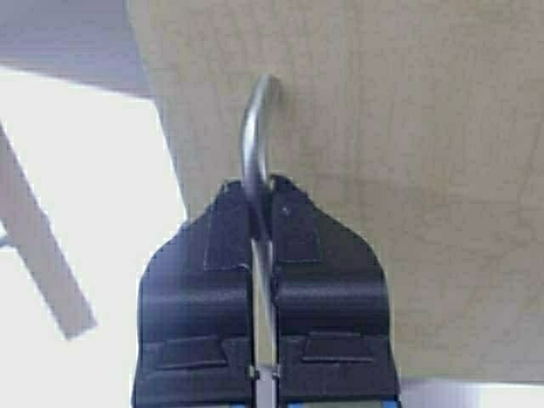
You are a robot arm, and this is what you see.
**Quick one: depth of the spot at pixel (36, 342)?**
59.2cm.

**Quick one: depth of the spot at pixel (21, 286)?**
65.7cm.

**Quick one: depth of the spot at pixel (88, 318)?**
61.3cm.

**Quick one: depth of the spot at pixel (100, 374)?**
55.6cm.

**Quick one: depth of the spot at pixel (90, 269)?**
67.2cm.

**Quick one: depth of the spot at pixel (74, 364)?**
56.7cm.

